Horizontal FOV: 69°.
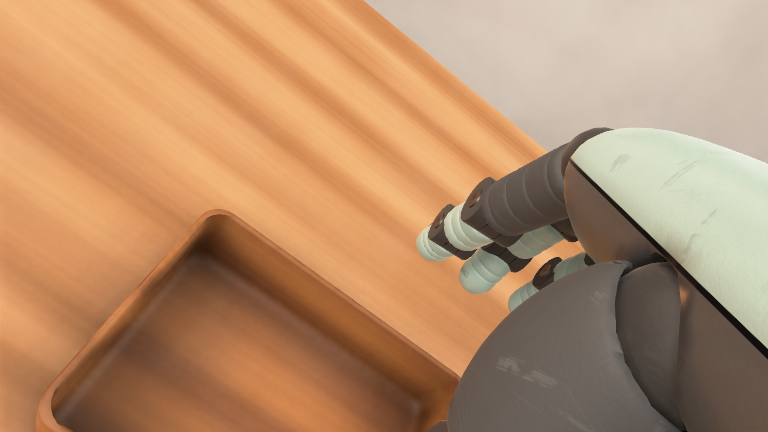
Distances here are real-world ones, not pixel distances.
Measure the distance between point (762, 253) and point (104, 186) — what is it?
10.06 inches

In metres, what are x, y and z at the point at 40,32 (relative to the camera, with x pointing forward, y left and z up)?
(0.273, 0.169, 0.090)

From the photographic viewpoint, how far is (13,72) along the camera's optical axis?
256mm

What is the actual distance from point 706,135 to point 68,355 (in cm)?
117.8

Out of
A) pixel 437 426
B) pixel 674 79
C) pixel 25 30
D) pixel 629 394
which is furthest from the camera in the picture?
pixel 674 79

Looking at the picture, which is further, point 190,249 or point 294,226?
point 294,226

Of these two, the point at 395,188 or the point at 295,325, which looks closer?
the point at 295,325

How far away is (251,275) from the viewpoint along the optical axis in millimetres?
253

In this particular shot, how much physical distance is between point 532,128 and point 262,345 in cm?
107.6

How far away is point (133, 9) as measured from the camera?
0.310 meters

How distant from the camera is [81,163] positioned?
0.826ft

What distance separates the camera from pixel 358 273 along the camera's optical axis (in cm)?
30.0

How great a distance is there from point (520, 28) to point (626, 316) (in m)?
1.109

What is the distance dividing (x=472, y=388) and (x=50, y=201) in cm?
22.0

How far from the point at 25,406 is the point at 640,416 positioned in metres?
0.210

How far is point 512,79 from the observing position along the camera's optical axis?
1164 millimetres

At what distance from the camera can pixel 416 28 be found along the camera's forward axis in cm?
116.7

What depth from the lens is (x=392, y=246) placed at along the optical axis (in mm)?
322

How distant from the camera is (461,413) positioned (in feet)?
0.284

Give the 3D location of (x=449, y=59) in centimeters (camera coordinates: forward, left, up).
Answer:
(118.6, -14.0, 33.5)

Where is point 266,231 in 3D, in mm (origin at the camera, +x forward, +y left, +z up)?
(284, 60, -8)

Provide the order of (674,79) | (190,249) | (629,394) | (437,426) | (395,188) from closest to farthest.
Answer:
1. (629,394)
2. (437,426)
3. (190,249)
4. (395,188)
5. (674,79)

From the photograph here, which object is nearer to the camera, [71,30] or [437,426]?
[437,426]
